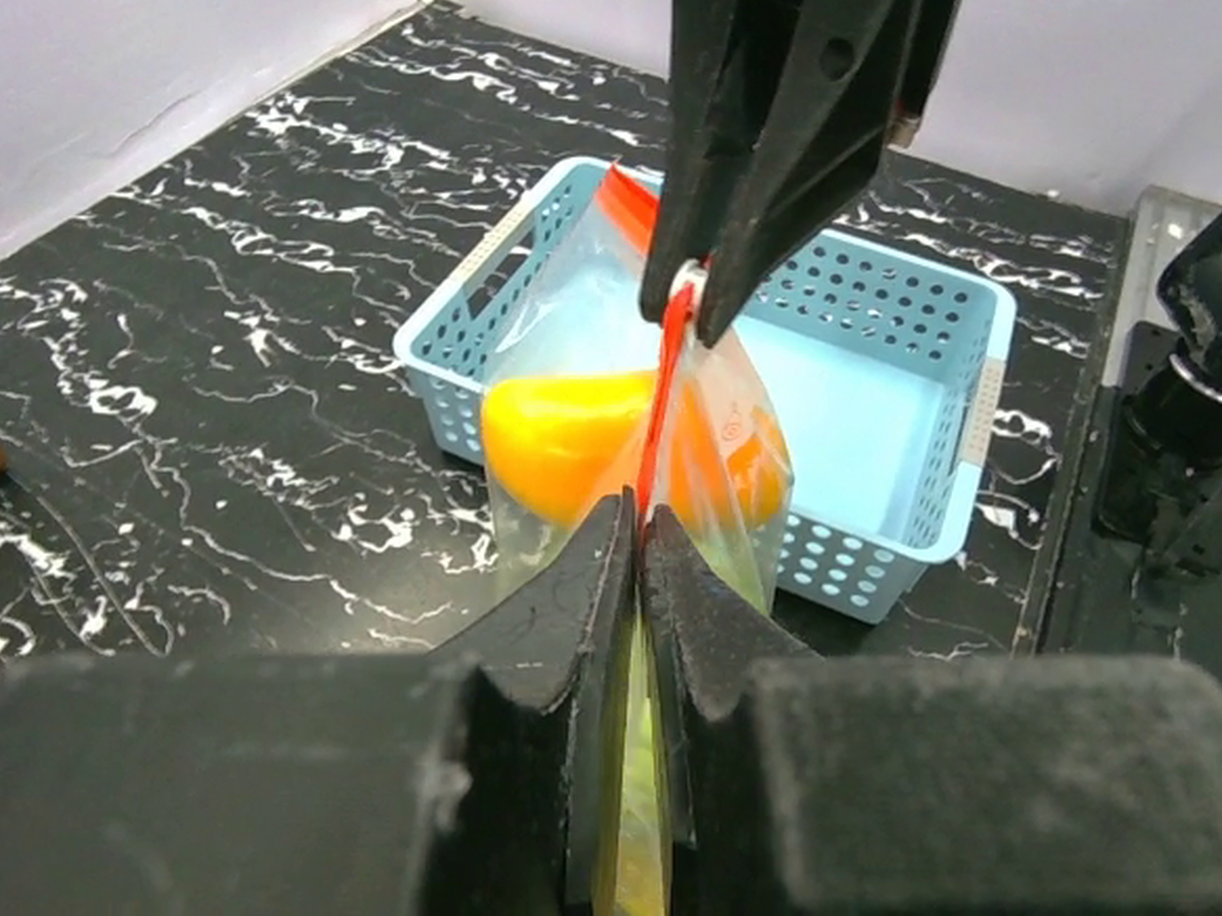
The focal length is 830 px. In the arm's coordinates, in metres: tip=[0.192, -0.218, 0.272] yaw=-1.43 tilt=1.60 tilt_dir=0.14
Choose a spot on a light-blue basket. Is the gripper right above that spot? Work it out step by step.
Light-blue basket: at (877, 344)
Where the gripper would land: (599, 874)
Offset right in the image ≈ 0.165 m
Offset up in the image ≈ 0.300 m
Image right, in the arm's axes = (cos(yaw), sin(yaw)) = (cos(-1.43), sin(-1.43)) = (0.140, -0.990)
Image up, in the arm's axes = (-sin(yaw), cos(yaw)) = (0.990, 0.140)
Move = offset right * image right + offset up * image up = 0.165 * (0.140, -0.990) + 0.300 * (0.990, 0.140) = (0.320, -0.121) m
Goal = tip + move = (0.192, -0.218) + (0.320, -0.121) = (0.512, -0.339) m
Length of the move = sqrt(0.320^2 + (-0.121)^2) = 0.342 m
Lined up (within 0.02 m)? 0.342 >= 0.02, so no
